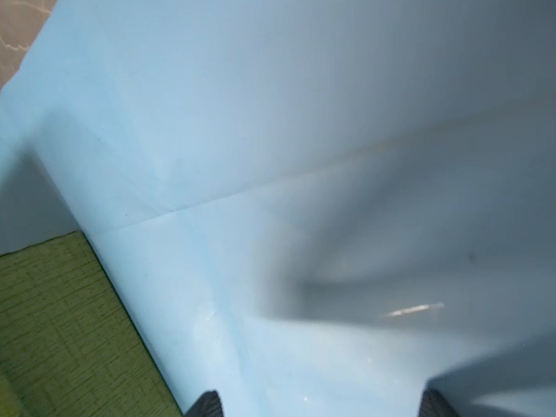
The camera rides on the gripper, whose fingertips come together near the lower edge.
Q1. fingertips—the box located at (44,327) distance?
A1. Roughly 12.7 cm.

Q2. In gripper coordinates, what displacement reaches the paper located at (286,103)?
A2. Left by 0.7 cm, up by 7.8 cm, forward by 2.6 cm.

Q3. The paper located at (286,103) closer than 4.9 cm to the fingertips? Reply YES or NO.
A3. NO.

